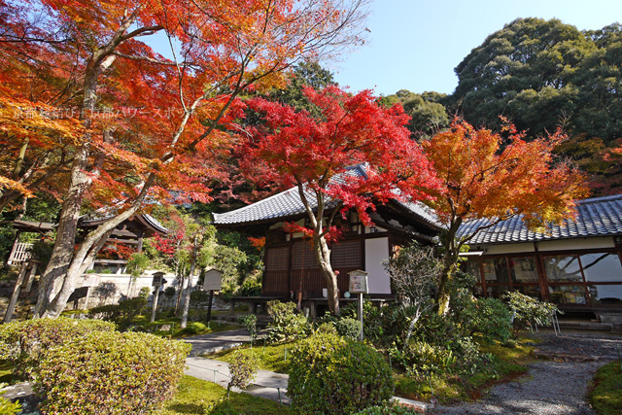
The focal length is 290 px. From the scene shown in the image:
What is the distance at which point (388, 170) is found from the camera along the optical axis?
26.1 feet

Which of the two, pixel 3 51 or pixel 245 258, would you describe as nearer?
pixel 3 51

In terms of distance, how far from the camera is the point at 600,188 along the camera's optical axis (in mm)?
19922

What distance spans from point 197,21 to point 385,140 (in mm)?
5377

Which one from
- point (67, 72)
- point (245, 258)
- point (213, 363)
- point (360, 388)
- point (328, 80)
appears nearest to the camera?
point (360, 388)

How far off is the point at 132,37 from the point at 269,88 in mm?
3880

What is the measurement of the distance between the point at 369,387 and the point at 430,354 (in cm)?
308

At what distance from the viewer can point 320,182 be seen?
8.01m

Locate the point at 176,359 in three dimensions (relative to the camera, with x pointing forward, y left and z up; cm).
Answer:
(379, 174, -196)

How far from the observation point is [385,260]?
8.97 metres

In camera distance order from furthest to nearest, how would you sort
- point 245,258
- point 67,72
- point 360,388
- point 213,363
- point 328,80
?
point 328,80
point 245,258
point 67,72
point 213,363
point 360,388

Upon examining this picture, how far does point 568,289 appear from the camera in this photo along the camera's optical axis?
11898 millimetres

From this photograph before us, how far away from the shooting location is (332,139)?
24.8ft

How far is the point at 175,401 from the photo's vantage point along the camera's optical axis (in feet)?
14.6

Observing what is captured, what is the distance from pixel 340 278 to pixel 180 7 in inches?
370

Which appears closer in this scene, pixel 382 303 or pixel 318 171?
pixel 318 171

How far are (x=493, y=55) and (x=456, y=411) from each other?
4062 centimetres

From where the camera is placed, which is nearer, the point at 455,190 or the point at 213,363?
the point at 213,363

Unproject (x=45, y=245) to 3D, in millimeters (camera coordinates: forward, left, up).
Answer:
(12023, 10907, -1555)

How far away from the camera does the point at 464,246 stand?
37.4 feet

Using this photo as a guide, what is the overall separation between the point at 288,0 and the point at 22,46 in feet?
25.3

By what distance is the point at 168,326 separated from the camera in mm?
11102

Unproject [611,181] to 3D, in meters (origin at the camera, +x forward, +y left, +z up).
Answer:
(19.33, -19.84, 1.73)
